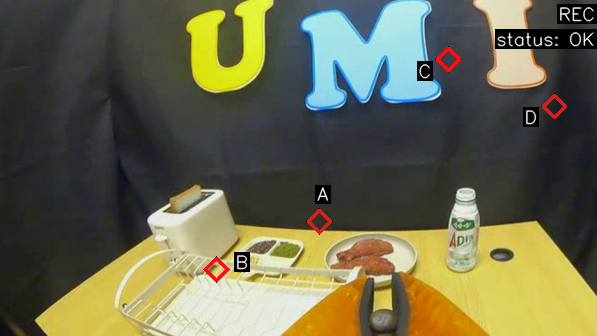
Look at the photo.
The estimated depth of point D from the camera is 20.8 inches.
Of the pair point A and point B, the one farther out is point A.
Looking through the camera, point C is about 24.0 inches away.
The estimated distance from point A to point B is 13.3 inches.
